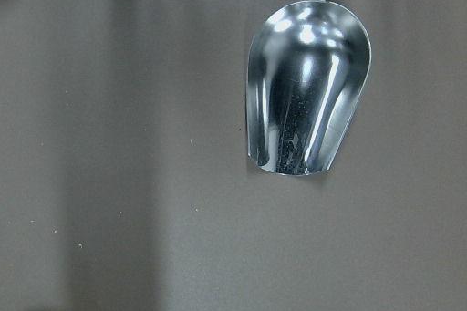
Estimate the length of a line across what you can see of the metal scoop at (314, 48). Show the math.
Physical span ≈ 9.0 cm
Edge pixels: (261, 30), (369, 67)
Apparent span = √((369 − 261)² + (67 − 30)²) = 114 px
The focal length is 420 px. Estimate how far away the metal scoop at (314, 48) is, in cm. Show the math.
Distance = focal length × physical span / apparent span = 420 × 9.0 / 114 = 33.2 cm
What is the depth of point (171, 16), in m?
0.39
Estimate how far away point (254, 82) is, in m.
0.35
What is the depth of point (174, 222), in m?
0.38
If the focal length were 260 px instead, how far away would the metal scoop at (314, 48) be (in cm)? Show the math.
Distance = focal length × physical span / apparent span = 260 × 9.0 / 114 = 20.5 cm
